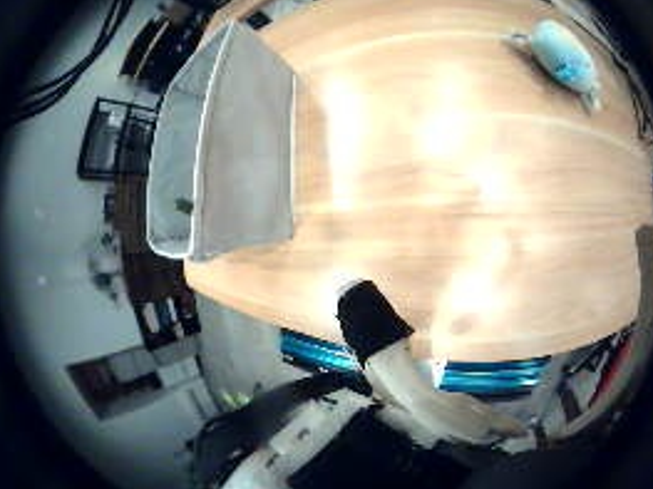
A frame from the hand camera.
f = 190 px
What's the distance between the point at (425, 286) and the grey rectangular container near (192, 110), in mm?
about 537 millimetres
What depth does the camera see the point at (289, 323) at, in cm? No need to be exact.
about 31 centimetres
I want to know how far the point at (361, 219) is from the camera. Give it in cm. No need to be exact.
about 24 centimetres
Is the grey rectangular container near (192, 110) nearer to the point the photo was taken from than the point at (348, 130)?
no
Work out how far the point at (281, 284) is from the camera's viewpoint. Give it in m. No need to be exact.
about 0.31 metres
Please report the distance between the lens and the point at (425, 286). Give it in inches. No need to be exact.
about 8 inches
